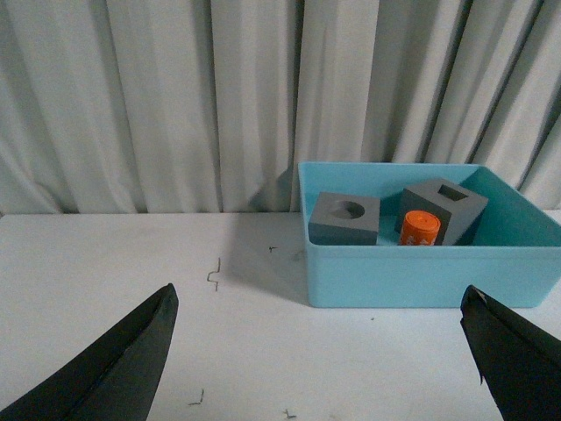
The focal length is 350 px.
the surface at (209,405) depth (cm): 33.4
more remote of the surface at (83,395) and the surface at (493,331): surface at (493,331)
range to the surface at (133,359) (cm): 7.6
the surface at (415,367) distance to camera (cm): 37.0
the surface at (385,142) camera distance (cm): 59.0
